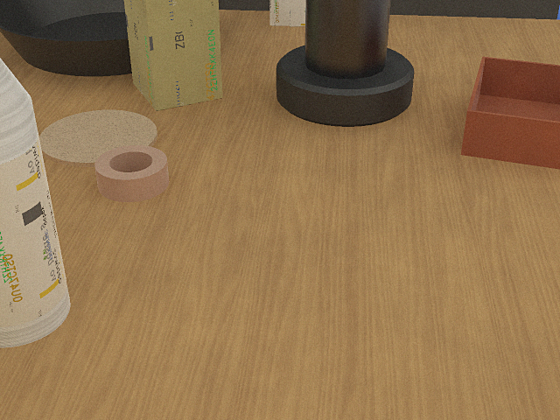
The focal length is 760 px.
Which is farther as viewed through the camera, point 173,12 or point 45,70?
point 45,70

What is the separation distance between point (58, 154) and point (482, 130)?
338mm

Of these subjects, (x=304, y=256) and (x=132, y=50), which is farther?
(x=132, y=50)

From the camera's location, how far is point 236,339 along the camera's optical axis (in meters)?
0.432

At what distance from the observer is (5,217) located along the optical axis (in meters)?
0.386

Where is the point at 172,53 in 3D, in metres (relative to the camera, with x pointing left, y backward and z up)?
(0.094, -0.667, 0.137)

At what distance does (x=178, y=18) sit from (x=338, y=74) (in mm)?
146

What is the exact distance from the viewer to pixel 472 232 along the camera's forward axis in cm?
52.4

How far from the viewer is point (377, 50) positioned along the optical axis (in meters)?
0.658

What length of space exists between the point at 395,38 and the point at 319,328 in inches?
19.47

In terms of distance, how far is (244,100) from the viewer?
0.708 meters

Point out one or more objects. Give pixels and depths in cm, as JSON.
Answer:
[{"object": "coaster", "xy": [94, 136], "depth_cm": 63.8}]

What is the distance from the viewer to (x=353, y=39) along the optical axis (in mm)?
642

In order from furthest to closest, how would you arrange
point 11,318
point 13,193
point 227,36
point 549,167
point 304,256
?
point 227,36 → point 549,167 → point 304,256 → point 11,318 → point 13,193

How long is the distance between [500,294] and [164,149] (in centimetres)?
29.8

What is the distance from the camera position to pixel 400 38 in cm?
84.8

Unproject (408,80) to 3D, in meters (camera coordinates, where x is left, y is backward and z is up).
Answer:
(-0.112, -0.667, 0.114)

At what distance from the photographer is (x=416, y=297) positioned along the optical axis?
1.525 feet
